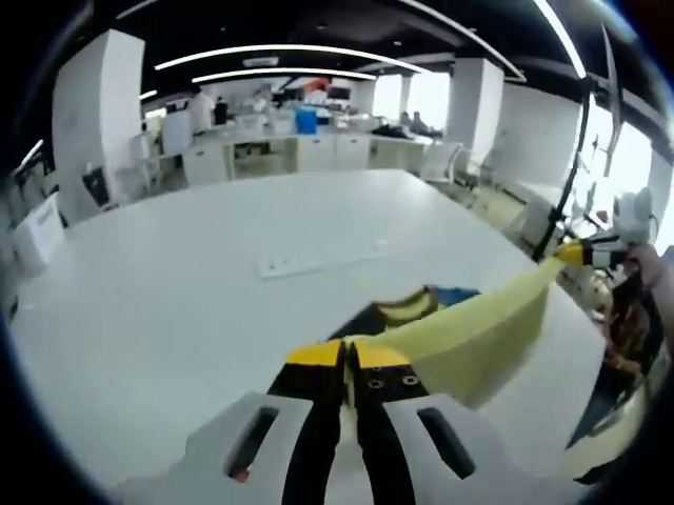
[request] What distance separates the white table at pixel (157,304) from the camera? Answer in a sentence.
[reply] It's about 29.9 centimetres away.
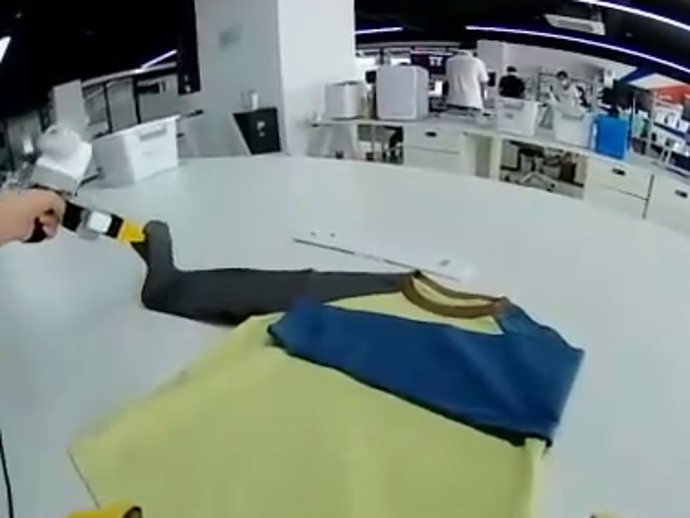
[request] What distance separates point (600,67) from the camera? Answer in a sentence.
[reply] It's about 501.7 centimetres away.
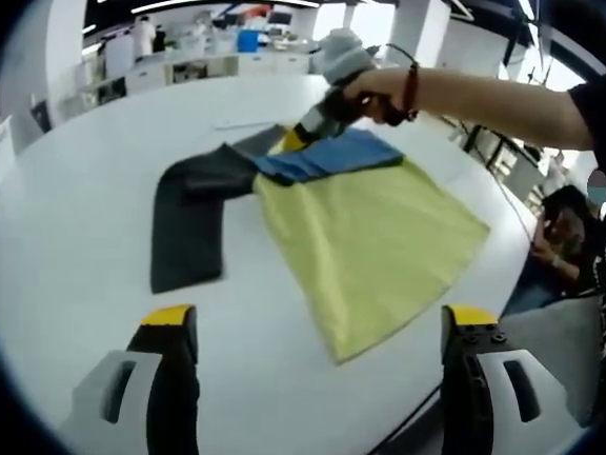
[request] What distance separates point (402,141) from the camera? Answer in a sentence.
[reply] It's about 51.1 centimetres away.
